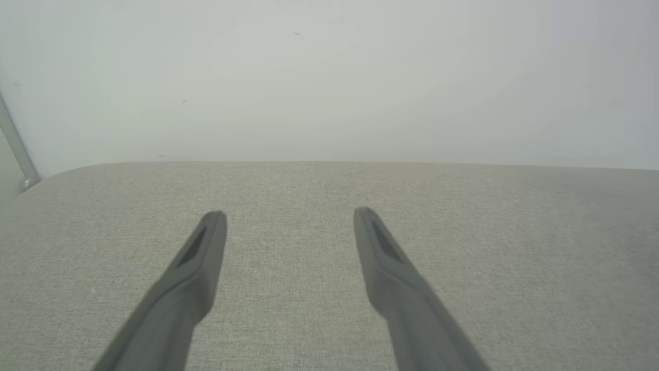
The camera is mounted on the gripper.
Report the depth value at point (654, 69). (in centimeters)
Close to 63.8 cm.
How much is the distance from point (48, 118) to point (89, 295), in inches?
Roughly 21.3 in in a straight line.
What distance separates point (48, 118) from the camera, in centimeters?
Somewhere near 58.8 cm.
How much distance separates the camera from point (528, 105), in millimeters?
Roughly 654 mm from the viewpoint.
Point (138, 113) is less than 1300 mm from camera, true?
yes
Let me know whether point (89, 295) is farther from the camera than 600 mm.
no
